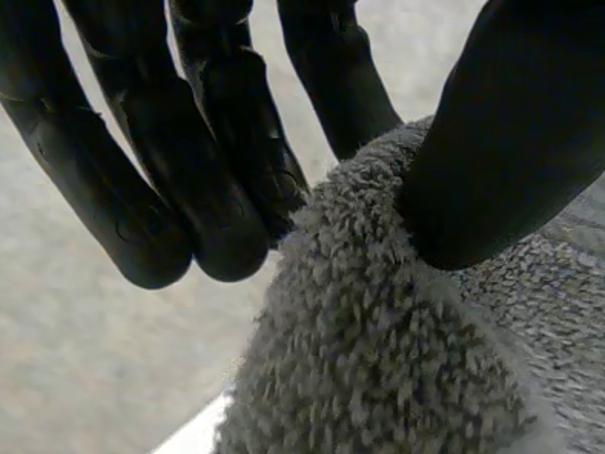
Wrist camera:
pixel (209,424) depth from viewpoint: 68 centimetres.
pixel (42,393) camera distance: 65 centimetres.
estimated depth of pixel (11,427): 64 centimetres.
